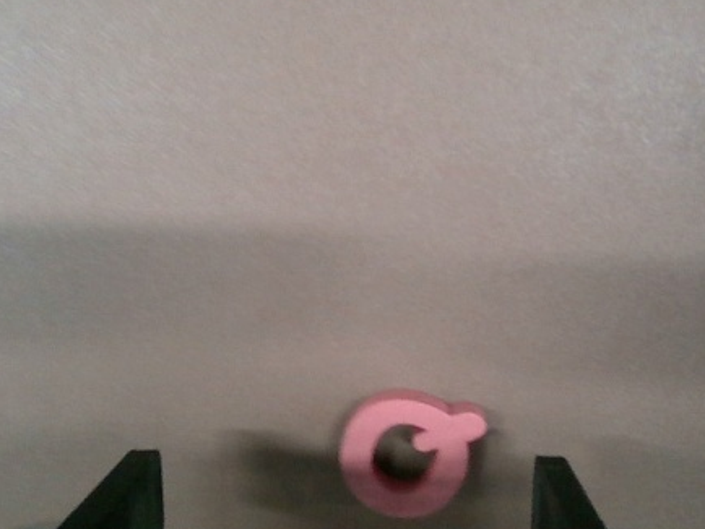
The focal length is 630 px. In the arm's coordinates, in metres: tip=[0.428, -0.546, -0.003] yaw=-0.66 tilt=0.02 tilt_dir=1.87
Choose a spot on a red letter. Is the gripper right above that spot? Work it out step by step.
Red letter: at (411, 455)
Spot straight below the gripper: (349, 486)
Offset right in the image ≈ 0.016 m
Offset up in the image ≈ 0.006 m
Image right, in the arm's axes = (cos(yaw), sin(yaw)) = (cos(-0.66), sin(-0.66)) = (0.790, -0.613)
Image up, in the arm's axes = (-sin(yaw), cos(yaw)) = (0.613, 0.790)
Move = offset right * image right + offset up * image up = 0.016 * (0.790, -0.613) + 0.006 * (0.613, 0.790) = (0.016, -0.005) m
Goal = tip + move = (0.428, -0.546) + (0.016, -0.005) = (0.444, -0.551) m
Length of the move = sqrt(0.016^2 + (-0.005)^2) = 0.017 m
Lined up (within 0.02 m)? 0.017 < 0.02, so yes
